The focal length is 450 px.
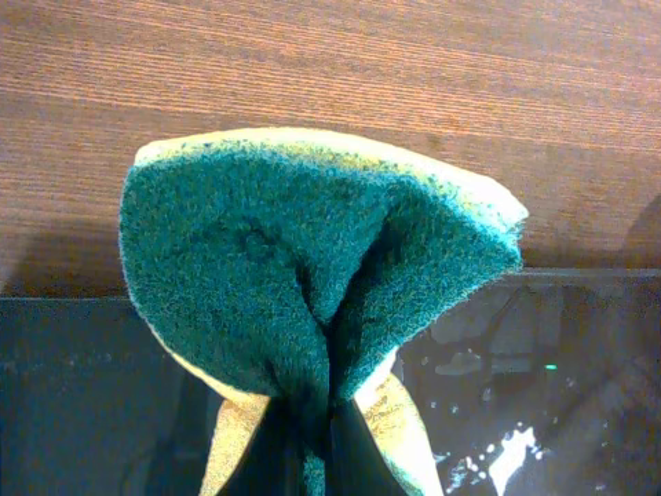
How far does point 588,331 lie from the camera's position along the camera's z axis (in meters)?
0.359

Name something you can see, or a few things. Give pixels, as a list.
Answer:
- green-and-yellow sponge (303, 262)

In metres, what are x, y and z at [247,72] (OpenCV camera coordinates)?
(-0.054, -0.114, 0.289)

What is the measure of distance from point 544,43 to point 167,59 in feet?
0.892

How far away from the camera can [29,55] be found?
260 millimetres

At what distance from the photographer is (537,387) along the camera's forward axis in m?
0.352

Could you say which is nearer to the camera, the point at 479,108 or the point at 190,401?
the point at 190,401

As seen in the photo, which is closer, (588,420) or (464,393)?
(464,393)

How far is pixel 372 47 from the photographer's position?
307mm

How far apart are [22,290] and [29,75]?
5.12 inches

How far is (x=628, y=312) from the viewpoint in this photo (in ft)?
1.206

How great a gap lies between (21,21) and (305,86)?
17.3 cm

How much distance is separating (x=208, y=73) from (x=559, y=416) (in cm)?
36.6

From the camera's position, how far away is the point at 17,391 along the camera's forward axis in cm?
26.8

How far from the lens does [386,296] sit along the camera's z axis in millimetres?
87

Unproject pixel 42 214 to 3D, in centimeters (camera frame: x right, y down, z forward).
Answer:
(-17.7, -2.1, 26.7)

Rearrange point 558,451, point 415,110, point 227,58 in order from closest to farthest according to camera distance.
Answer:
point 227,58 < point 415,110 < point 558,451

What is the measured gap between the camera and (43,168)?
26.6cm
